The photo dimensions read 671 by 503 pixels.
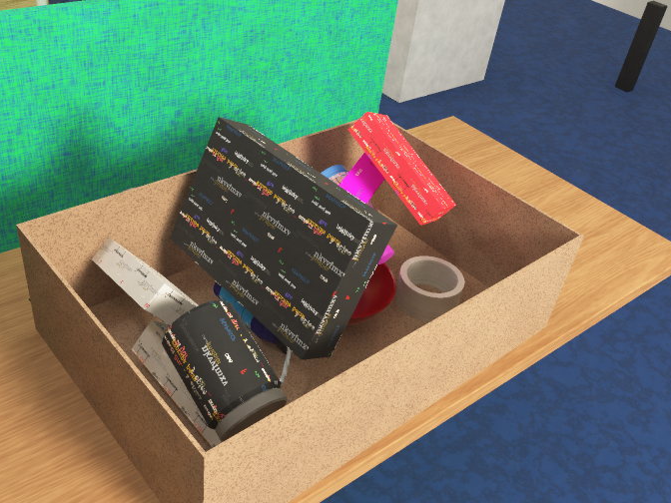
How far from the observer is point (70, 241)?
0.875 m

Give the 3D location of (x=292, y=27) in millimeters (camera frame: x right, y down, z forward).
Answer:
(-91, -469, 1462)

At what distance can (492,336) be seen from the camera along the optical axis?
3.013 ft

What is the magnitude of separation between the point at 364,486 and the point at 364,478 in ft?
0.074

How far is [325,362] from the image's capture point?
3.056ft

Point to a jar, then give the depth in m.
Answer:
(223,368), 0.703 m

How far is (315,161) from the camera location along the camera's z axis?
1.114 meters

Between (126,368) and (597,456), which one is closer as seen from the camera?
(126,368)

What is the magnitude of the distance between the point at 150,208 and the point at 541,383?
1478 millimetres

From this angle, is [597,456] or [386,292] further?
[597,456]

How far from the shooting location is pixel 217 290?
3.208 feet

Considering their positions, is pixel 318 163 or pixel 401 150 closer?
pixel 401 150

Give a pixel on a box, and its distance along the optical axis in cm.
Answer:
(143, 282), 81.2 cm

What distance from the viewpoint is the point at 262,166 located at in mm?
850

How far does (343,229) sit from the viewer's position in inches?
30.19

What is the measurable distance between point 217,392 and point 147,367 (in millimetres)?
191

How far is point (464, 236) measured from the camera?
3.622 feet

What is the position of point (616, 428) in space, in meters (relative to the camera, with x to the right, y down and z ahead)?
(0.778, 0.491, 1.959)

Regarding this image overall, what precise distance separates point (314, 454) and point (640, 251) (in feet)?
2.561
